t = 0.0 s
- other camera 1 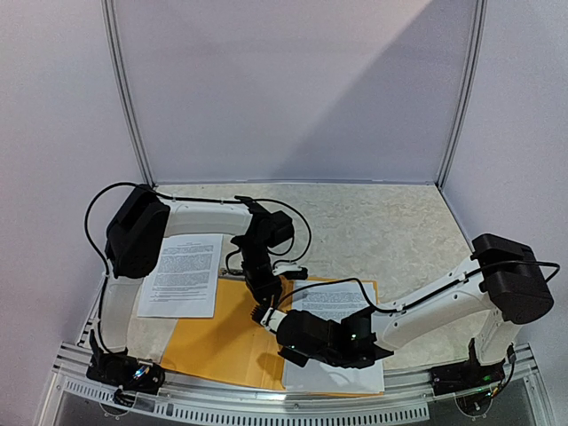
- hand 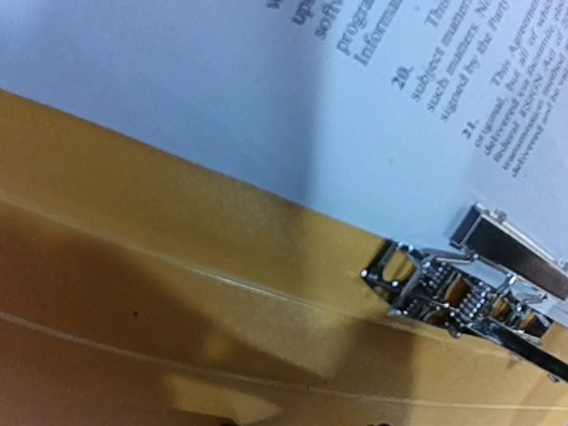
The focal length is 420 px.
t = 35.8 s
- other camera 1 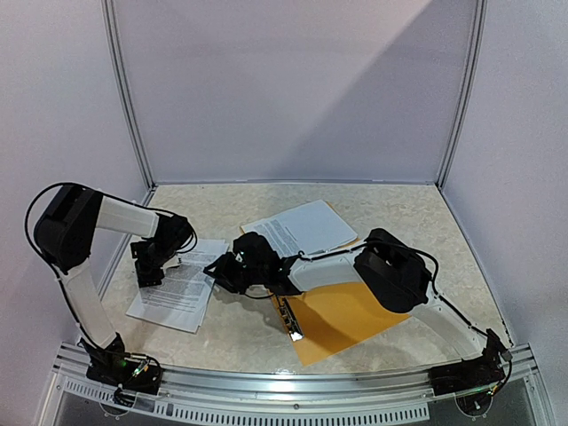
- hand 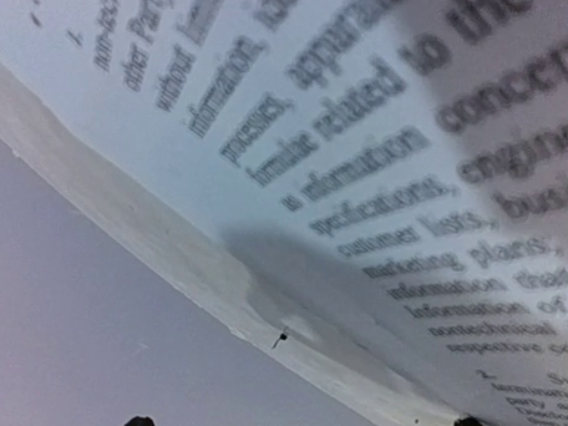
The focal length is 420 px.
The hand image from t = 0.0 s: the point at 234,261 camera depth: 74 mm
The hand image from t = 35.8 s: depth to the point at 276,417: 245 mm
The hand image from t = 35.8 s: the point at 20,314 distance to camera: 218 mm
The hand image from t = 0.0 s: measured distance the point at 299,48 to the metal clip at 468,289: 70 mm
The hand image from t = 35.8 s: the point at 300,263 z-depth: 67 mm
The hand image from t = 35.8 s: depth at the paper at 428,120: 30 mm
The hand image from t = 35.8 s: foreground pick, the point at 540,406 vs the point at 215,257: the point at 540,406
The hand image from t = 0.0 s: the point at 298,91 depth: 65 mm
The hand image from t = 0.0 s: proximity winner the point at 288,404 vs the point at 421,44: the point at 421,44
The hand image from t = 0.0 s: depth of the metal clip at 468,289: 97 mm
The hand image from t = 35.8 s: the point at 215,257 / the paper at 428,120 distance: 70 mm
